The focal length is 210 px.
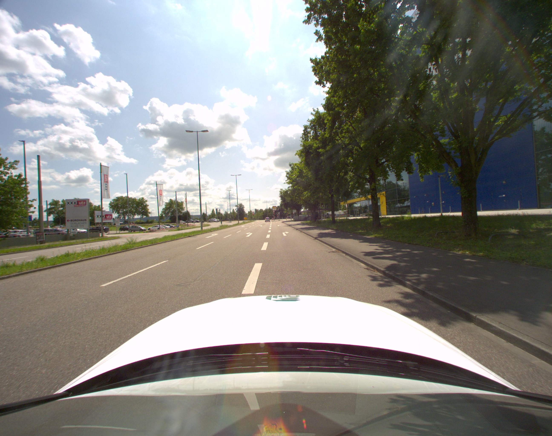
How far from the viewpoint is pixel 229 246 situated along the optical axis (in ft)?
38.6

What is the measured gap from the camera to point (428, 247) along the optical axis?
792 cm

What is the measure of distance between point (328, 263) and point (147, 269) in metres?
5.81

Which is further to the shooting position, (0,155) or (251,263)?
(0,155)

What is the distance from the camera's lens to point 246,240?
14.9m

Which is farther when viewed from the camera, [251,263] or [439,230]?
[439,230]

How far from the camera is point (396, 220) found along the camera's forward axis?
64.2 feet

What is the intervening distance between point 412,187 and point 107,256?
4075 cm

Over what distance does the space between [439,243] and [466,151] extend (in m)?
4.40

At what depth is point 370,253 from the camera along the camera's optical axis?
24.9ft

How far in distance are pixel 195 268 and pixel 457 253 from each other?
8.37m

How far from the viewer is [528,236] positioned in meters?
8.09

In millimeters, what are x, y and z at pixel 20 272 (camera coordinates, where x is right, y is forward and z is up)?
(-7979, 6348, -1686)

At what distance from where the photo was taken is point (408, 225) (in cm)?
1394

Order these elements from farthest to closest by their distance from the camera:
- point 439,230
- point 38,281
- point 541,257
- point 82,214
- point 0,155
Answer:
point 82,214, point 0,155, point 439,230, point 38,281, point 541,257

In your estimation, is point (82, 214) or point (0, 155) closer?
point (0, 155)

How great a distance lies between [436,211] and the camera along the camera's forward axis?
30.5 metres

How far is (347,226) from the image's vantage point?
20731 millimetres

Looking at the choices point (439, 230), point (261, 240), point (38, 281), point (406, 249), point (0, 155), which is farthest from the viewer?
point (0, 155)

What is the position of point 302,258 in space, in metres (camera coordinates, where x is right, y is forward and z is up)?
(0.83, 7.77, -1.54)

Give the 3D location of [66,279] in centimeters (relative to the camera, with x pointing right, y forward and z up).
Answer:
(-588, 570, -171)

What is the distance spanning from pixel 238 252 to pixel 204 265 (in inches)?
106

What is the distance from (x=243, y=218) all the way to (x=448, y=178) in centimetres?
5830
